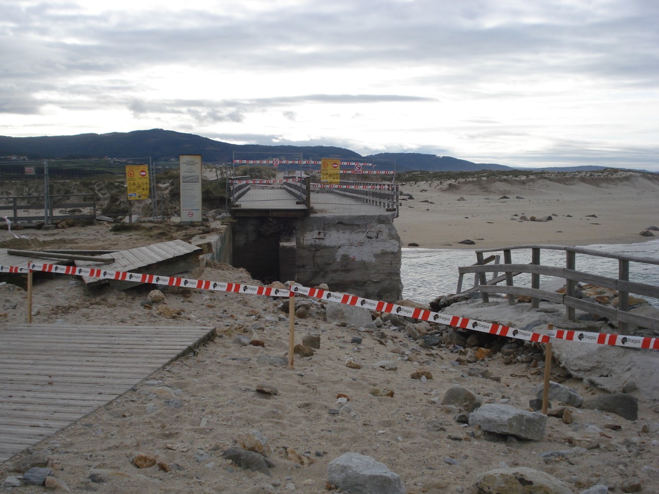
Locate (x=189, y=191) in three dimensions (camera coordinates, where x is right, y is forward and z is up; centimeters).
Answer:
(-387, 1655, 155)

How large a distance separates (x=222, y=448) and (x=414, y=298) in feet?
45.3

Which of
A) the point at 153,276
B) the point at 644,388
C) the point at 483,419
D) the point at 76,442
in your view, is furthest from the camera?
the point at 153,276

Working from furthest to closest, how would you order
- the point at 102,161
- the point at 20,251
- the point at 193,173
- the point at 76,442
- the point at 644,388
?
the point at 102,161, the point at 193,173, the point at 20,251, the point at 644,388, the point at 76,442

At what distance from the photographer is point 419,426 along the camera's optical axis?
5164 millimetres

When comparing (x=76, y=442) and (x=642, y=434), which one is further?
(x=642, y=434)

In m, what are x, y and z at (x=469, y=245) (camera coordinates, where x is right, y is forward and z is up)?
(6.68, 28.48, 0.09)

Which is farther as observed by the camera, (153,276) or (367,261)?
(367,261)

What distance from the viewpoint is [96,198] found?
27.8m

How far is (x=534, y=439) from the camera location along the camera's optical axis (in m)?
4.99

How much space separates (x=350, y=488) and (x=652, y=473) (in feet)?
7.87

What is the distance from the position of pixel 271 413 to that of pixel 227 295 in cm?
504

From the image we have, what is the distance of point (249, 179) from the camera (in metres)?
25.9

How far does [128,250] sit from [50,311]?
264 cm

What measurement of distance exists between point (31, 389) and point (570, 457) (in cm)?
456

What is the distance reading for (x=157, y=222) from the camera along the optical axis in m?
17.5

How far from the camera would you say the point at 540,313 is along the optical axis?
351 inches

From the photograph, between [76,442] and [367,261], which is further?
[367,261]

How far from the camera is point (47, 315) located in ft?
26.8

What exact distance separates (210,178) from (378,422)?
35838 millimetres

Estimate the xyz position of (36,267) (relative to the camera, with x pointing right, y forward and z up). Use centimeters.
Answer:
(-434, 888, -30)

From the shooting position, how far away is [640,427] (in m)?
5.53

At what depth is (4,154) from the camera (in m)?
49.9
